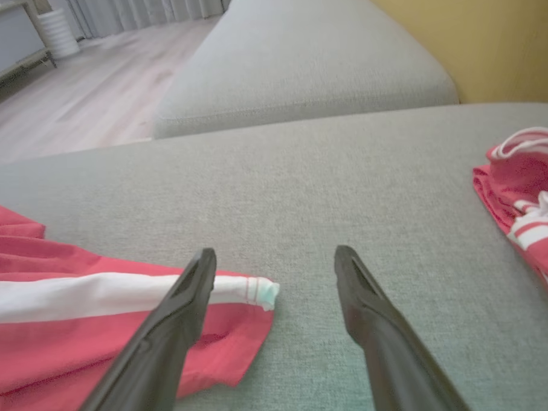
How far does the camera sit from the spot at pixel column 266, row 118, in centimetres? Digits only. 52.4
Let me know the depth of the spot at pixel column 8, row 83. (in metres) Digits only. 2.432
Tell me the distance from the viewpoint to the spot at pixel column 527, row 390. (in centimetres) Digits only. 13.0
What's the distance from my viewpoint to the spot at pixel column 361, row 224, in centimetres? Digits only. 21.6
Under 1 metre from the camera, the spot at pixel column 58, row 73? No.
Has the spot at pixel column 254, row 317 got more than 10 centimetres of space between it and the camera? Yes.
